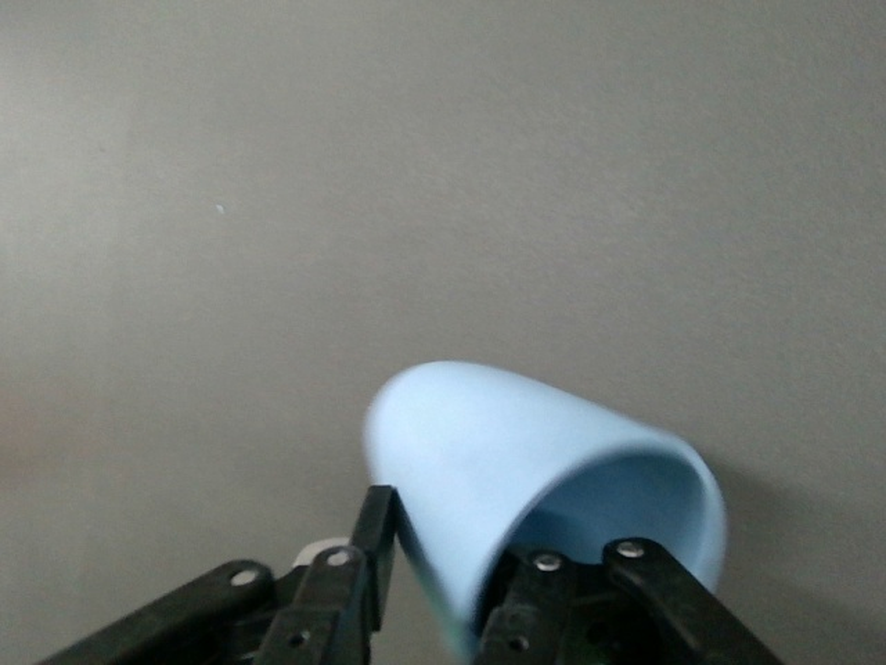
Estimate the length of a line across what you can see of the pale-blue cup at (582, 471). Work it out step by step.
Actual span: about 8.9 cm
Edges: (403, 522), (686, 443)
Span in pixels = sqrt((686 - 403)^2 + (522 - 443)^2) = 294 px
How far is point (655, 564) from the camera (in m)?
0.106
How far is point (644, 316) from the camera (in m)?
0.196
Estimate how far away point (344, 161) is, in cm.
28.8
